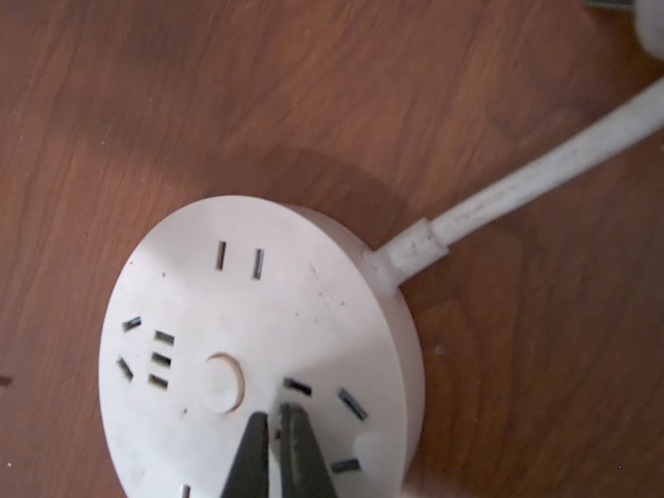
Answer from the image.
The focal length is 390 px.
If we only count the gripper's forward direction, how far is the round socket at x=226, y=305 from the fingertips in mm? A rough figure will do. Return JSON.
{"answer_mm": 20}
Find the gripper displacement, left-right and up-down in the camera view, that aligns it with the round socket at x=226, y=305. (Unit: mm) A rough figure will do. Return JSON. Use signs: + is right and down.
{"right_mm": -16, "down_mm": -21}
